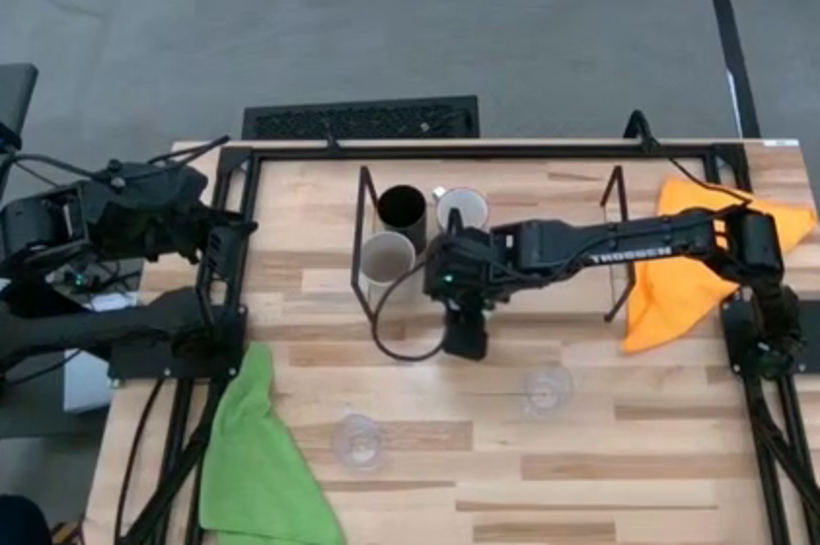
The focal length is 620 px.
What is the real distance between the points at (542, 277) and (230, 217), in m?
0.427
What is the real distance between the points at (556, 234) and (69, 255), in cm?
52.2
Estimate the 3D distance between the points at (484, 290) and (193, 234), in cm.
36.6
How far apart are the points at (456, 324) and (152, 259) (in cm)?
38.3
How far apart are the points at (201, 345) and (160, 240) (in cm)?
27.8
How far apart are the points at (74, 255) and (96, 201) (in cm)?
6.5
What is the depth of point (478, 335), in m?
0.853
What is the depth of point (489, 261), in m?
0.757
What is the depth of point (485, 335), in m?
0.858
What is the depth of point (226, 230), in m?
0.727
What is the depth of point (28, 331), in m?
0.795
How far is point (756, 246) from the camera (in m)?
0.695
